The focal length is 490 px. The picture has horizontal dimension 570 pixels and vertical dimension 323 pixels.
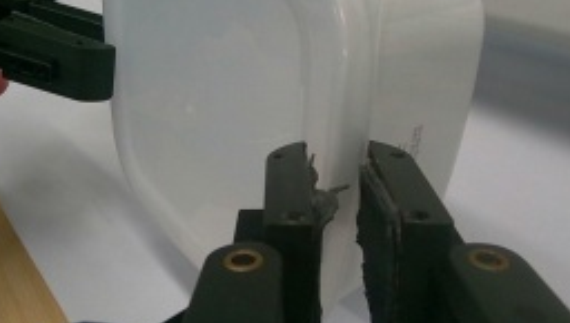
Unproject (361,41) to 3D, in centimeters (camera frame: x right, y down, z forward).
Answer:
(1.5, -2.4, 9.5)

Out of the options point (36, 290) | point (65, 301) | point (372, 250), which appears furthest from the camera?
point (36, 290)

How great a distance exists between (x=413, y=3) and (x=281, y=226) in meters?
0.072

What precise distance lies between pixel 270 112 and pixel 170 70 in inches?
2.26

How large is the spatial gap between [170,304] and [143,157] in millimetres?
69

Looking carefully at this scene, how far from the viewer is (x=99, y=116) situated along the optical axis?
31.8cm

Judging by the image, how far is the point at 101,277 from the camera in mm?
240

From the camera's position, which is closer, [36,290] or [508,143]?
[508,143]

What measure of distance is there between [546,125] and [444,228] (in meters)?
0.156

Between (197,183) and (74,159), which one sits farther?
(74,159)

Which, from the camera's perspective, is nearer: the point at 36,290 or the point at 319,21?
the point at 319,21

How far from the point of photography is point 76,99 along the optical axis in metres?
0.187

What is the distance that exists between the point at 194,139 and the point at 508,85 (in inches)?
5.77

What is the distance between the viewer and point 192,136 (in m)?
0.175

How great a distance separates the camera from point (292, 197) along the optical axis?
0.275 feet

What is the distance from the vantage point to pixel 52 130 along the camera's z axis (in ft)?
1.071

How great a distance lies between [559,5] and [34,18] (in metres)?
0.224

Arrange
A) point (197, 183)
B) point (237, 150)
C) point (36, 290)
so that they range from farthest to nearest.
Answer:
point (36, 290) → point (197, 183) → point (237, 150)

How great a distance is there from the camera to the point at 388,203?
0.274 feet

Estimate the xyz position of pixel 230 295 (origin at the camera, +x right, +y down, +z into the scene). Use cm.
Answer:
(-0.7, 1.7, 6.4)

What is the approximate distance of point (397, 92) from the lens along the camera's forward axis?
0.126 meters

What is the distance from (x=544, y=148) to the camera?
19.8 centimetres

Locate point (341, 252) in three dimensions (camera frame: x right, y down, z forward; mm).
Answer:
(14, 23, 120)
